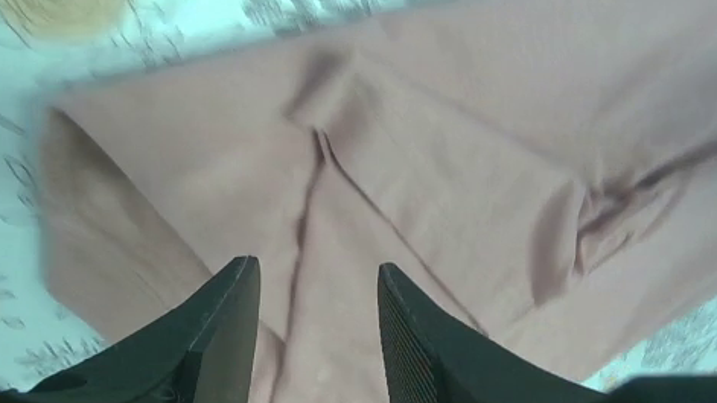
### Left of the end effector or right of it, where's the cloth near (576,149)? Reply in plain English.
To grasp the cloth, the jaws have to slide right.

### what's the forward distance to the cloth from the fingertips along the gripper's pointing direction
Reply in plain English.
The forward offset of the cloth from the gripper's fingertips along the gripper's pointing direction is 12.0 cm.

